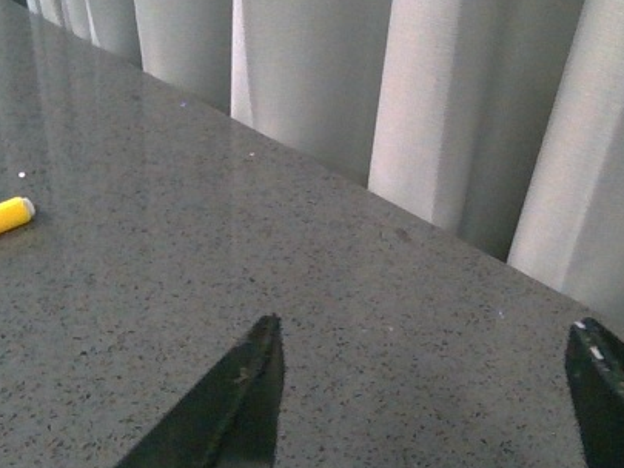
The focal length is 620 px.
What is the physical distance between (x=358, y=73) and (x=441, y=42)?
4.27 inches

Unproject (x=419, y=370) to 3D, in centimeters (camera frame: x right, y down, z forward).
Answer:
(5.5, 6.9, 31.0)

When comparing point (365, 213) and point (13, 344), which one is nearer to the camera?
point (13, 344)

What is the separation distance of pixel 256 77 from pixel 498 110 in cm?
19.2

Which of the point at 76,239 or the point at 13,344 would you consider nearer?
the point at 13,344

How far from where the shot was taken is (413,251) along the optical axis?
0.396 m

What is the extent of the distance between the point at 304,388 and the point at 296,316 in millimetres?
50

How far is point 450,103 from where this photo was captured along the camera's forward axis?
36.6 cm

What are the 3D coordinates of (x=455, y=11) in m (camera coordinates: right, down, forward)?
(0.079, -0.123, 0.326)

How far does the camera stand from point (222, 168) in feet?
1.502

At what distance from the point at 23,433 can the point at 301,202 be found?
0.224 metres

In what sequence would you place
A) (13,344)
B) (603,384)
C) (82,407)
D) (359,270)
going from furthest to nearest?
(359,270)
(13,344)
(82,407)
(603,384)

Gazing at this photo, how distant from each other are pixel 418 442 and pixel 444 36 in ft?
0.709

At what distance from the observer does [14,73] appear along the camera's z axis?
0.567 metres

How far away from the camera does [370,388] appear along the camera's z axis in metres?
0.299

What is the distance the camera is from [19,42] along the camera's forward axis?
0.628m

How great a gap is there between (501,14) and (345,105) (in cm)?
15.0

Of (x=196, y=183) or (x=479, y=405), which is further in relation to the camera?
(x=196, y=183)

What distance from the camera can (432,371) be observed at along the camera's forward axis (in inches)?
12.19

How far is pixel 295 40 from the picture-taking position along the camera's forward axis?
0.441 metres

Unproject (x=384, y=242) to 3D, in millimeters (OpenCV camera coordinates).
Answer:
(48, 5, 403)

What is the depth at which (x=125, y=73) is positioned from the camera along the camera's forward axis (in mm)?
580

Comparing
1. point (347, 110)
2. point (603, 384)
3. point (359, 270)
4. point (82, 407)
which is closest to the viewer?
point (603, 384)
